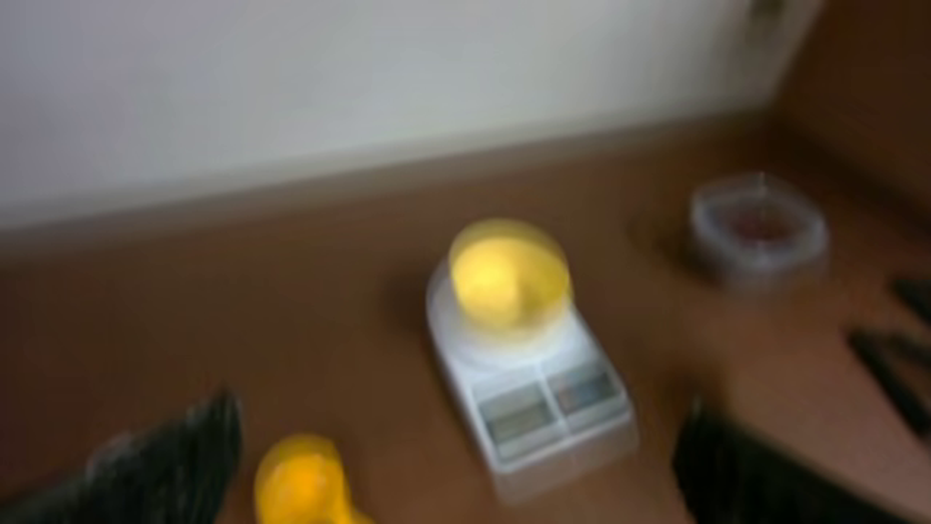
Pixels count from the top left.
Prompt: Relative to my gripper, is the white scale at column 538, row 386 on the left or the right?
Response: right

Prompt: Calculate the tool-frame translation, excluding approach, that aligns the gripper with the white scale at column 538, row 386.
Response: It's 2.8 in right and 9.4 in down in the gripper's frame.

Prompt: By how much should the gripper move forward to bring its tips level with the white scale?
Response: Looks like 11.4 in.

